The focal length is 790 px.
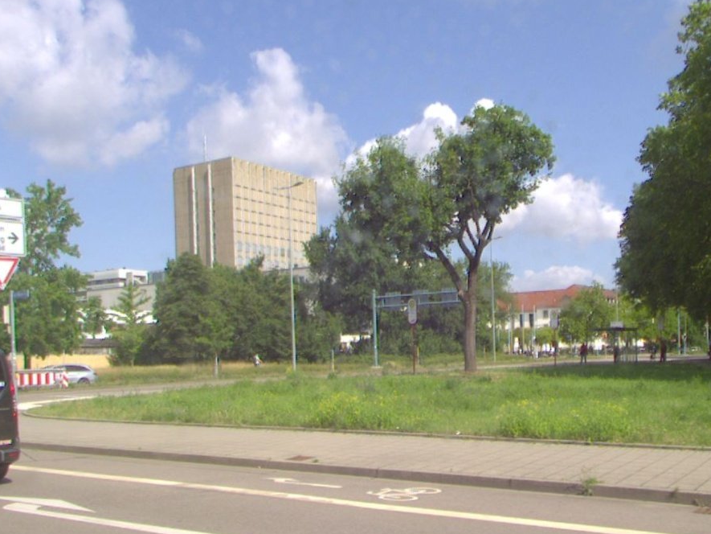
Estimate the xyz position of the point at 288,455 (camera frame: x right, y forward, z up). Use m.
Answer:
(-1.02, 12.03, -2.78)

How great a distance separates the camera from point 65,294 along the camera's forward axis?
6074 cm

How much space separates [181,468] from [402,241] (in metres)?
20.2

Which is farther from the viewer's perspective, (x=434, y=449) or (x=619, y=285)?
(x=619, y=285)

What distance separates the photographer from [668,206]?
124 feet

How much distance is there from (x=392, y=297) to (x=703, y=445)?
69.0 meters

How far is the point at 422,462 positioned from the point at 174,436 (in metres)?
6.19

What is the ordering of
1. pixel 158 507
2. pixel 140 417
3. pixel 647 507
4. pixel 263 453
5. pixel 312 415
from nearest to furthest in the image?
1. pixel 647 507
2. pixel 158 507
3. pixel 263 453
4. pixel 312 415
5. pixel 140 417

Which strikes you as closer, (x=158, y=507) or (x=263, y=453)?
(x=158, y=507)

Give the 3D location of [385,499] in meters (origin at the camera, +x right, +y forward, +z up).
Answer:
(0.34, 8.82, -2.54)

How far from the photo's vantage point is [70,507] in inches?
337

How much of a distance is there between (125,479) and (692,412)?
11.0 meters

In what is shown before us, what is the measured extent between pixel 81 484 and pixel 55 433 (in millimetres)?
6558

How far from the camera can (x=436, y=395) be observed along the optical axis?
760 inches

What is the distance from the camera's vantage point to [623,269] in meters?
57.5

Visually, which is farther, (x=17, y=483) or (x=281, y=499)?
(x=17, y=483)

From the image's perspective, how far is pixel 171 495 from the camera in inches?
365

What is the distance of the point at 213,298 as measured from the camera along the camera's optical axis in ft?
257

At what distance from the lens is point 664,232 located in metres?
43.8

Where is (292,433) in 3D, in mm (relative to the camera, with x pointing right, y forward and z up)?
(-1187, 14756, -3010)

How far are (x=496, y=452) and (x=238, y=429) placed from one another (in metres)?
6.15

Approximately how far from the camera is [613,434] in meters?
11.7

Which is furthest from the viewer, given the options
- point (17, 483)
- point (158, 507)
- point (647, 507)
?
point (17, 483)
